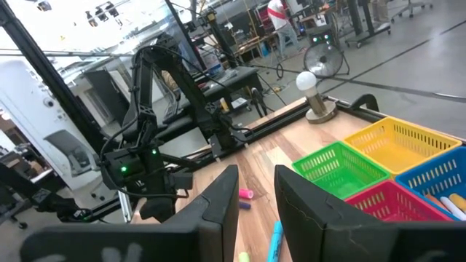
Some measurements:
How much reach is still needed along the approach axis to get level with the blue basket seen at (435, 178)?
Looks like 0.21 metres.
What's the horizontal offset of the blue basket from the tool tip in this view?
That's 0.29 metres right.
